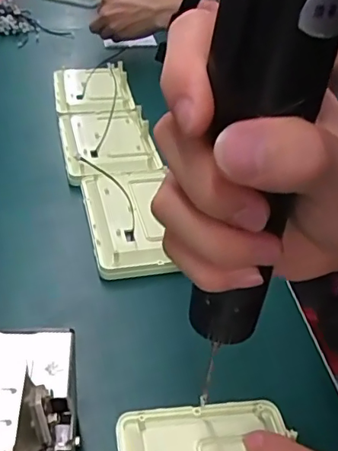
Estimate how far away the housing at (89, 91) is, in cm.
66.1
